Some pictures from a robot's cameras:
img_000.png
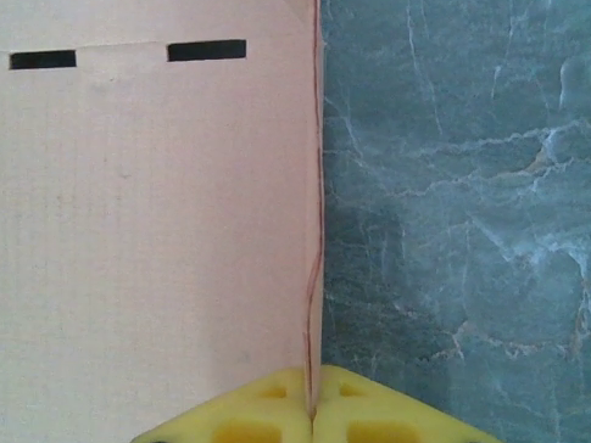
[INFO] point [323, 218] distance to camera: 12.8 cm
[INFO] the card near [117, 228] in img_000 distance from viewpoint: 12.8 cm
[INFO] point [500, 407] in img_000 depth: 12.4 cm
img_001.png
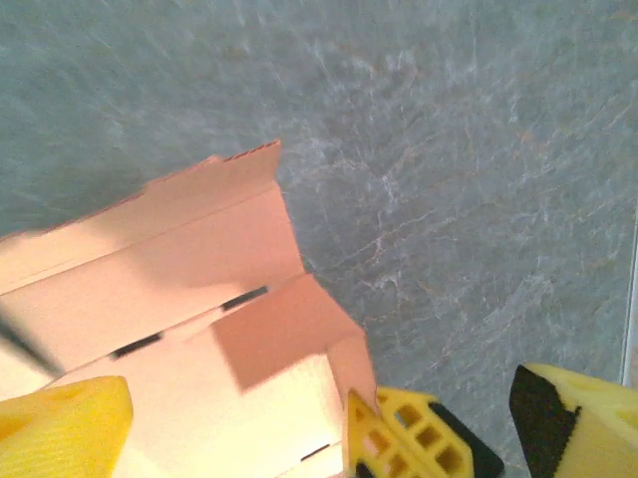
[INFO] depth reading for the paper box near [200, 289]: 14.8 cm
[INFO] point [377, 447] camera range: 17.4 cm
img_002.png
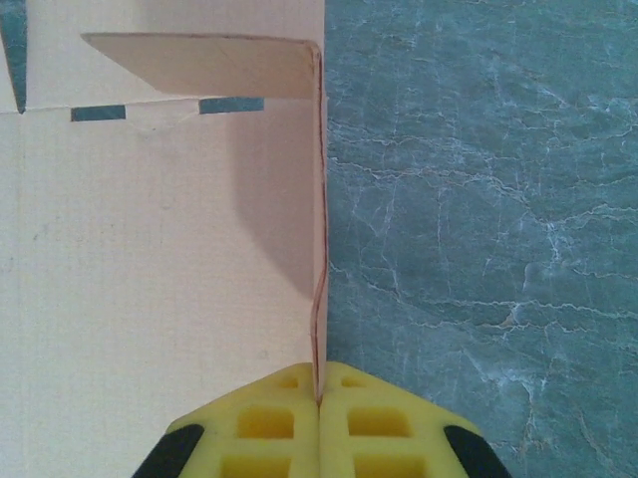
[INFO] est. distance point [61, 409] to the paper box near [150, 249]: 5.8 cm
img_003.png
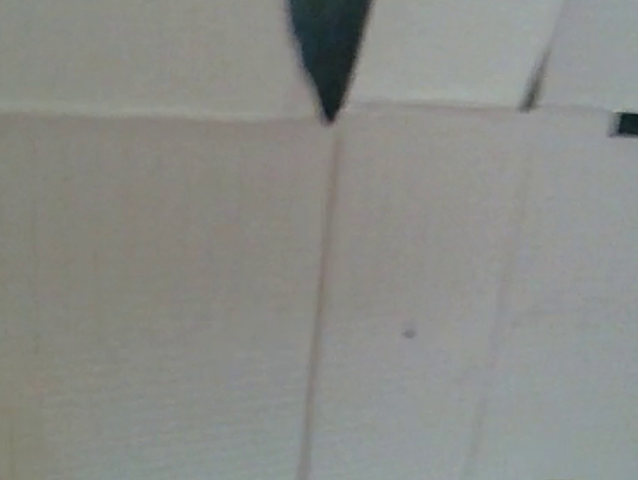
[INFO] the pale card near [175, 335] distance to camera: 11.6 cm
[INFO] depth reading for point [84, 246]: 10.6 cm
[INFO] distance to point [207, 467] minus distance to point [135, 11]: 2.0 cm
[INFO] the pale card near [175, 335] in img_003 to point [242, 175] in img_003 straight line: 3.0 cm
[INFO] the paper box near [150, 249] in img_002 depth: 11.9 cm
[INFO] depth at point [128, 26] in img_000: 12.3 cm
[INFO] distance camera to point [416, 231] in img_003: 13.3 cm
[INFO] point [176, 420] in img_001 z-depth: 18.2 cm
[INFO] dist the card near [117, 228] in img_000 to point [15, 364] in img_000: 4.7 cm
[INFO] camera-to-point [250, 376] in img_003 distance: 12.4 cm
